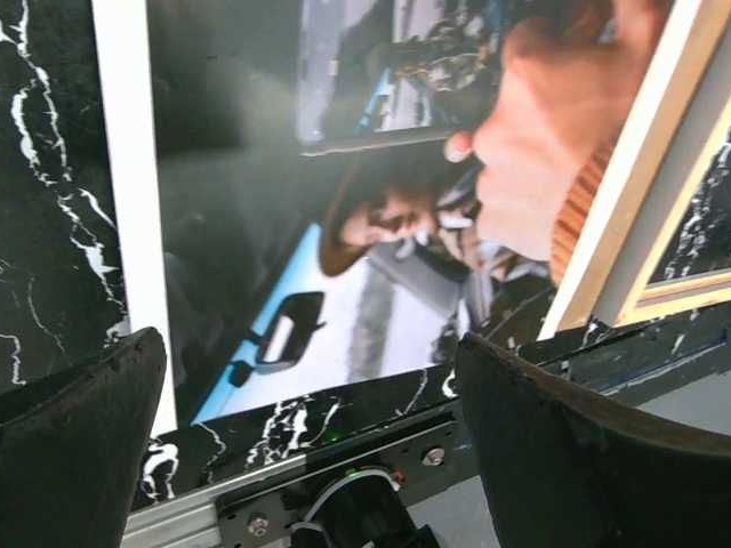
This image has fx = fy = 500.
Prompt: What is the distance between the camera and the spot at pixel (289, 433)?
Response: 32 cm

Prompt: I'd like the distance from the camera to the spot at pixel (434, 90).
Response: 23 cm

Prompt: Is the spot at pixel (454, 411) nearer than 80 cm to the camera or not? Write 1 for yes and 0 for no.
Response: 1

